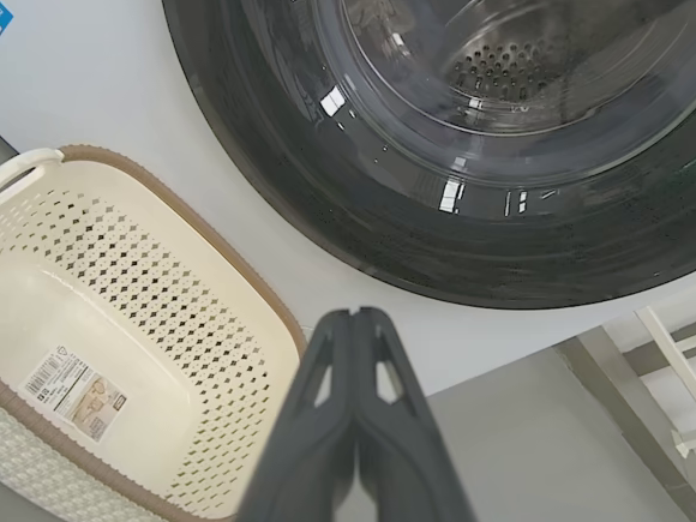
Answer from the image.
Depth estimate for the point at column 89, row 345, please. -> Maybe 520 mm.
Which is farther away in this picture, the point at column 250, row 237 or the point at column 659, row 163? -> The point at column 250, row 237, I'd say.
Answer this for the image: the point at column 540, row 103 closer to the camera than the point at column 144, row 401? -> Yes
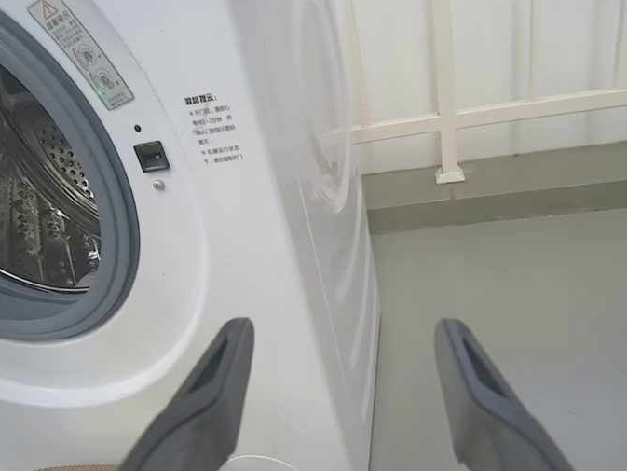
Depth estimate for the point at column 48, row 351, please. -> Maybe 464 mm.
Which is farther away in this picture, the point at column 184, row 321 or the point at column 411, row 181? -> The point at column 411, row 181, I'd say.
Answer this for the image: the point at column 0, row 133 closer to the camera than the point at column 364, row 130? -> Yes
